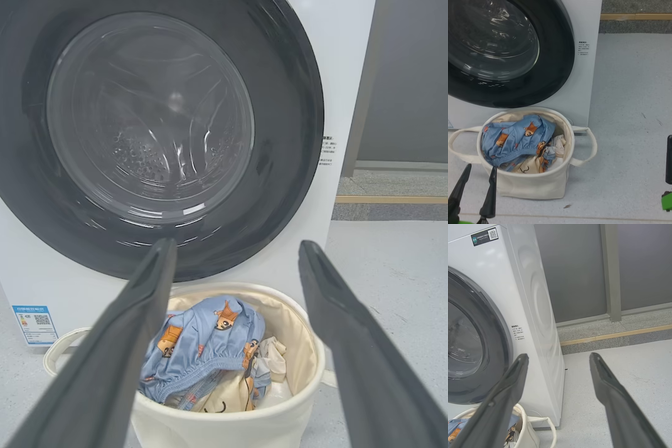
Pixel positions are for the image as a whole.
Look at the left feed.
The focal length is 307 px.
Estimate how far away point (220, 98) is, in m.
0.455
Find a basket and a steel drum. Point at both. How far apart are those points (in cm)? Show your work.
Basket: at (298, 367), depth ≈ 48.9 cm
Steel drum: at (142, 153), depth ≈ 50.6 cm
Offset in the image plane ≈ 43.0 cm
Depth offset = 50.6 - 48.9 = 1.7 cm
Total distance = √(offset in the image plane² + depth offset²) = √(43.0² + 1.7²) = 43.0 cm
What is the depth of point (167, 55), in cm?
43.0
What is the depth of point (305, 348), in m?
0.482
